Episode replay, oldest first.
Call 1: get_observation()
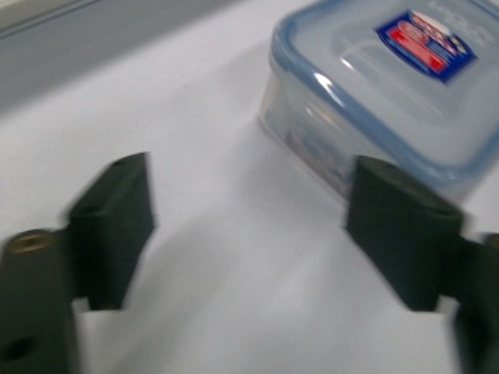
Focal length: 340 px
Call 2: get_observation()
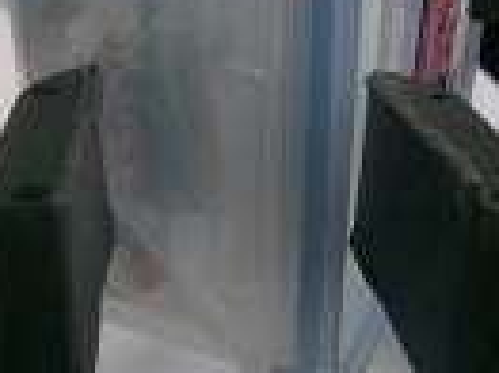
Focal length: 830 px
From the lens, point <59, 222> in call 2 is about 8.0 centimetres away.
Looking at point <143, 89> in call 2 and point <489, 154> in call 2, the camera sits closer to point <489, 154> in call 2.
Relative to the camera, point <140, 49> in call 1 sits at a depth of 18.0 centimetres.
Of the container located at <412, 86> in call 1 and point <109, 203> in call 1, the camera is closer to point <109, 203> in call 1.
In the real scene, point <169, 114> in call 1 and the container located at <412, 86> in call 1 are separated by 10.6 centimetres, point to point.
